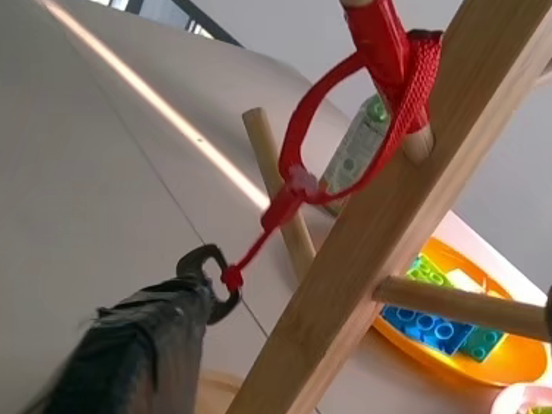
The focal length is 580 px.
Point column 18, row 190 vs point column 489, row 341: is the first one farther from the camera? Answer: no
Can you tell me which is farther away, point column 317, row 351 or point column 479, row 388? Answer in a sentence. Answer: Point column 479, row 388 is further.
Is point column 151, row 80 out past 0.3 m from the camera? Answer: yes
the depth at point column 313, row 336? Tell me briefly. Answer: Roughly 0.176 m.
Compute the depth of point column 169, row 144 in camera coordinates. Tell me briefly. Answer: Maybe 0.482 m.
